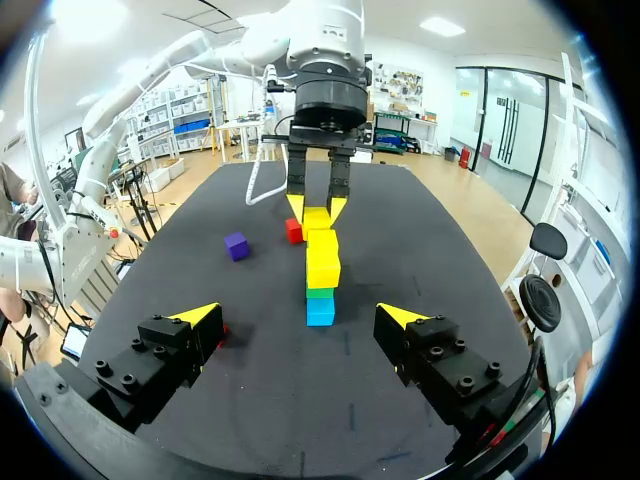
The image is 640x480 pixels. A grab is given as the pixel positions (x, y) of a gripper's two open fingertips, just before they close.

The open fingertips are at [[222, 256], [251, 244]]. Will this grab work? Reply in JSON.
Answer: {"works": true}

